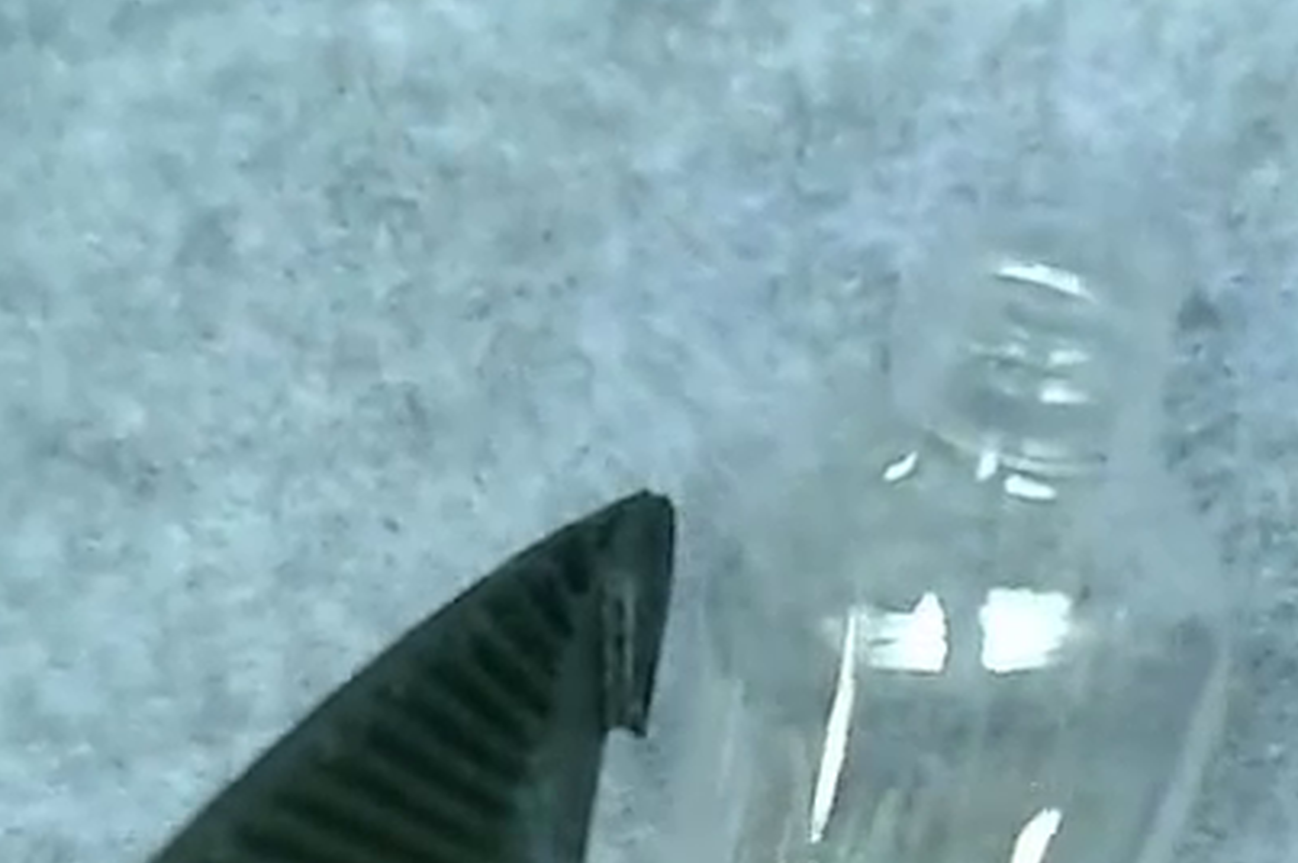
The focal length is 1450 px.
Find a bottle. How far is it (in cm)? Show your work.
Pixel: (961, 629)
Edges: (693, 609), (1224, 665)
Apparent size = √((1224 - 693)² + (665 - 609)²) = 534 px
Actual size ≈ 5.2 cm
Distance = focal length × actual size / apparent size = 1450 × 5.2 / 534 = 14.1 cm
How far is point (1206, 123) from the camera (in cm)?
11.9
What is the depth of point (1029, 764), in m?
0.140
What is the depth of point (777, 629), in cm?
13.4
